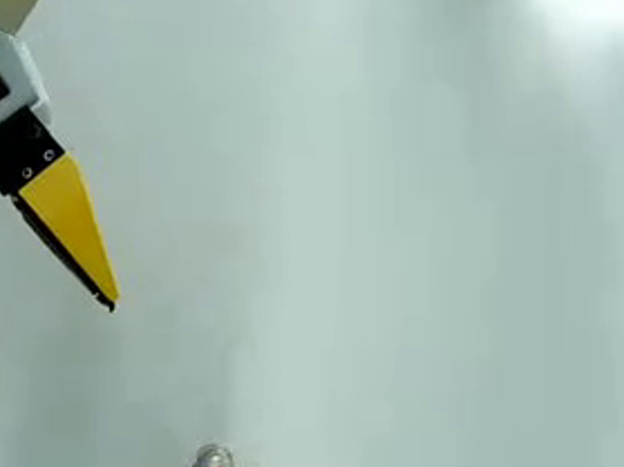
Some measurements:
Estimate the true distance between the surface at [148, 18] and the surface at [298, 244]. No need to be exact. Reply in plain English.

The Euclidean distance from the surface at [148, 18] to the surface at [298, 244] measures 8 inches.

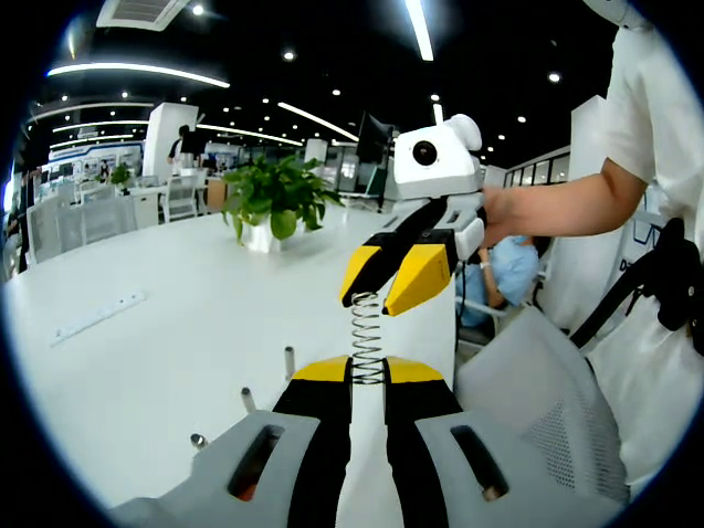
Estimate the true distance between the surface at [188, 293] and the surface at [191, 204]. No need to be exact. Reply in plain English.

The Euclidean distance from the surface at [188, 293] to the surface at [191, 204] measures 115 inches.

